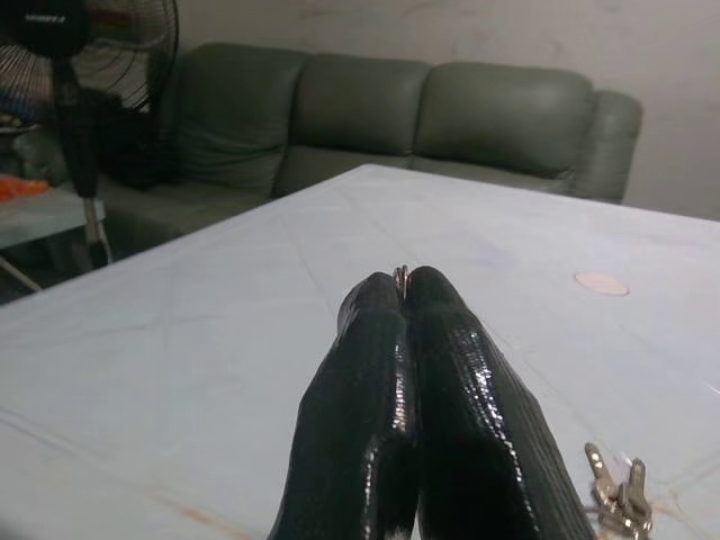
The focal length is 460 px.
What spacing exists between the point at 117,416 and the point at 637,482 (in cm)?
25.6

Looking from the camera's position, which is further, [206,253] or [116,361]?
[206,253]

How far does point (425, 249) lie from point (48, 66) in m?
0.83

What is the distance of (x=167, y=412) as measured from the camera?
9.20 inches

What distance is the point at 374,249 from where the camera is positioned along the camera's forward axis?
46.9 cm

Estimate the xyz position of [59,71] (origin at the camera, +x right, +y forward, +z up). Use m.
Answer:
(-0.574, 0.867, 0.356)

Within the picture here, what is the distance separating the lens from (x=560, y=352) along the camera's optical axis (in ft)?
1.06

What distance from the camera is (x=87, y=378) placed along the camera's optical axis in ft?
0.81

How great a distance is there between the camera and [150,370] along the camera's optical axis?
26.0 cm

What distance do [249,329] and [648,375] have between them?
0.27 meters

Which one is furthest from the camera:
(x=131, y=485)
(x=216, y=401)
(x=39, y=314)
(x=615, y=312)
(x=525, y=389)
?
(x=615, y=312)

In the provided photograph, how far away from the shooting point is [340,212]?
22.63 inches

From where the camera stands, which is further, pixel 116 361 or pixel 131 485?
pixel 116 361

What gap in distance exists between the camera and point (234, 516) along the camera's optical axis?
0.610 feet

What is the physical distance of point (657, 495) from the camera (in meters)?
0.22

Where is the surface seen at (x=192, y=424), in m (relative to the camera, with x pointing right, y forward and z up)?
(-0.085, 0.228, -0.082)

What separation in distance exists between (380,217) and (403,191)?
171 millimetres

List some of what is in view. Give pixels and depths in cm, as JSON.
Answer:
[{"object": "tabletop", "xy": [225, 339], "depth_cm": 29.8}]
